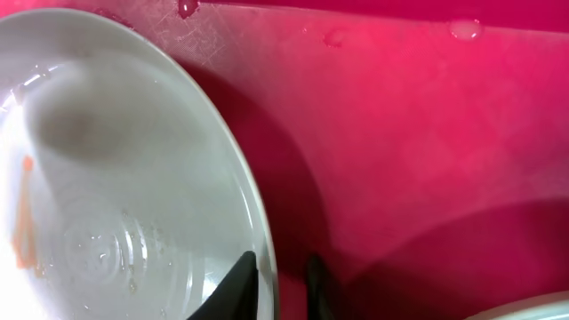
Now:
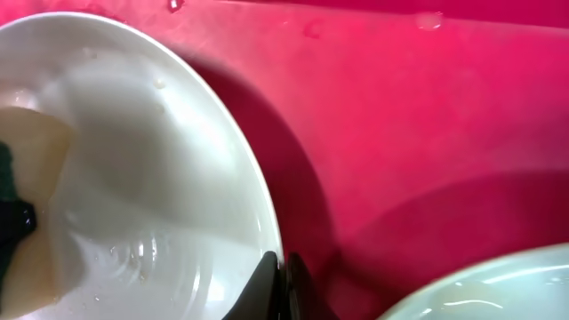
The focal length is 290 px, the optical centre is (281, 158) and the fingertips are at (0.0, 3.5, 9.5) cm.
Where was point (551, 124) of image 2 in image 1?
out of view
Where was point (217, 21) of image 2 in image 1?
[231, 27]
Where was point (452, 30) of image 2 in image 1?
[494, 39]
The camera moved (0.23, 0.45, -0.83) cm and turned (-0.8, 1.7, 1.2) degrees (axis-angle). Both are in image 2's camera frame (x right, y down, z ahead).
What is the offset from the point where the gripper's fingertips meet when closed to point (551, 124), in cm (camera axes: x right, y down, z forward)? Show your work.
In image 1: out of view, so can't triangulate
Estimated depth: about 8.4 cm
Right of the camera = (x - centre x) * depth / focal length = (551 - 281) * 8.4 / 290 = 7.8 cm
Down from the camera = (y - centre y) * depth / focal length = (124 - 158) * 8.4 / 290 = -1.0 cm
Offset = (right, down, depth) - fingertips = (7.8, -1.0, 8.4) - (0.0, 3.5, 9.5) = (7.8, -4.5, -1.1) cm
Between the fingers? no
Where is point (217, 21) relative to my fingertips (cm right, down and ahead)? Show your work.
In image 1: (231, 27)
Lens distortion: small
Without the rotation = (231, 27) rotated by (0.8, -1.7, -1.2) degrees = (219, 23)
Shift in x = 219 - 217 = 2 px, too small to triangulate
Estimated depth: about 10.9 cm
Right of the camera = (x - centre x) * depth / focal length = (217 - 281) * 10.9 / 290 = -2.4 cm
Down from the camera = (y - centre y) * depth / focal length = (21 - 158) * 10.9 / 290 = -5.1 cm
Offset = (right, down, depth) - fingertips = (-2.4, -5.1, 10.9) - (0.0, 3.5, 9.5) = (-2.4, -8.6, 1.4) cm
Between the fingers? no
